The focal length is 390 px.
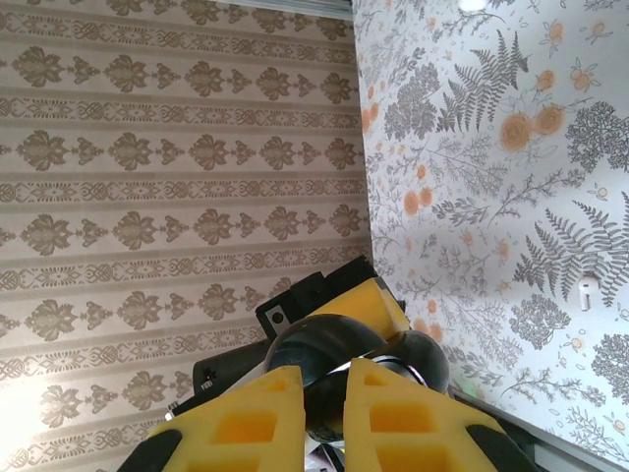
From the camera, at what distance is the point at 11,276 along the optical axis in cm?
61.4

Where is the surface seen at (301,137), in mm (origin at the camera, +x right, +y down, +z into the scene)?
(-33, -203, 792)

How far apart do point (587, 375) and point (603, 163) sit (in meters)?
0.195

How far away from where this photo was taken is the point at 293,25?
0.798 metres

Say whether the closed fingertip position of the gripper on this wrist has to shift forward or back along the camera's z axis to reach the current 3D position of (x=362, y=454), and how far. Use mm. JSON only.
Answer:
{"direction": "back", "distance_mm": 37}

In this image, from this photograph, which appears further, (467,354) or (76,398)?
(76,398)

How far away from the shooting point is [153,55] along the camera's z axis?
2.306ft

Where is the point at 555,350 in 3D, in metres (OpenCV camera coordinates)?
(0.242, 0.116, 0.385)

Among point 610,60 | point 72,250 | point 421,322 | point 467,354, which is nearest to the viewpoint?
point 610,60

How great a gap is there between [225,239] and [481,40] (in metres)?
0.522

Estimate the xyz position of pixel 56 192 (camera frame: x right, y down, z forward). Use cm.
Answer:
(-44.1, -7.3, 64.1)

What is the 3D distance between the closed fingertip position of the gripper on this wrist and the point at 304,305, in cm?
10.7

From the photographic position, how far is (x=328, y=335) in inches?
4.02

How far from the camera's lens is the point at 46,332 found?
2.059 ft

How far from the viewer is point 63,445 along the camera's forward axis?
24.73 inches

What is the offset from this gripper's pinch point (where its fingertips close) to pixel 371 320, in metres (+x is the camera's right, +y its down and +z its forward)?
(0.018, -0.007, 0.039)

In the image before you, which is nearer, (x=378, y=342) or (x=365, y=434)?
(x=365, y=434)

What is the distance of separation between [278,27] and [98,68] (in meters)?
0.354

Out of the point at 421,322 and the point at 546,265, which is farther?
the point at 421,322

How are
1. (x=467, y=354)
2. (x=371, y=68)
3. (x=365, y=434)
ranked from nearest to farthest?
(x=365, y=434) < (x=467, y=354) < (x=371, y=68)

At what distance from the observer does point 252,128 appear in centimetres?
75.9

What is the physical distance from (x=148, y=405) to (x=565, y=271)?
67.5 centimetres

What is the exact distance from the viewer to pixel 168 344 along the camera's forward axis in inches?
27.17

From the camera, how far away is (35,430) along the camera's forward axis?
2.022ft

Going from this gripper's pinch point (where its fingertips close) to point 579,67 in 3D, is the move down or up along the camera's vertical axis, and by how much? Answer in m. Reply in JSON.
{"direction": "up", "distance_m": 0.189}

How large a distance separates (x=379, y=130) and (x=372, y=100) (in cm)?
6.3

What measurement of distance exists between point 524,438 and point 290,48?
773 millimetres
